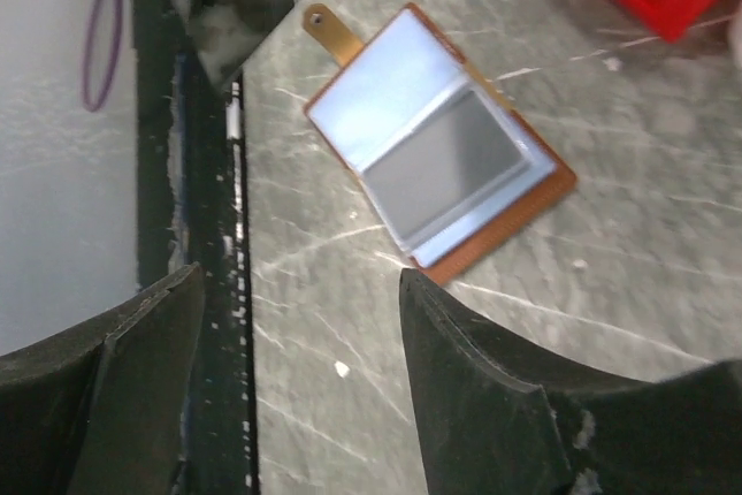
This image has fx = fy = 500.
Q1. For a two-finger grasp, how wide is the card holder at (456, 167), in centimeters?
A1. ~9.9 centimeters

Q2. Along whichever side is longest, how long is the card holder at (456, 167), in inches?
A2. ~7.7 inches

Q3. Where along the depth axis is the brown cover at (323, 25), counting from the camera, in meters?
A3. ~0.343 meters

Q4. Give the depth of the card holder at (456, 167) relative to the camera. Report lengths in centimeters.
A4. ~29.8 centimeters

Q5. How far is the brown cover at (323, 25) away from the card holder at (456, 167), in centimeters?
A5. ~13.6 centimeters

